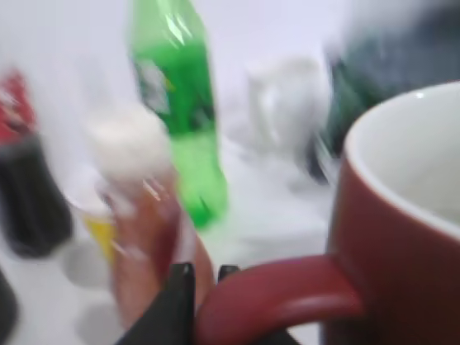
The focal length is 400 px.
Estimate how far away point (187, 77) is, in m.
0.298
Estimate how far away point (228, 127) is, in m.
0.557
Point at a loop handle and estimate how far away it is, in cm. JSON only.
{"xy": [278, 289], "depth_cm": 7.3}
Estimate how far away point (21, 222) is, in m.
0.345
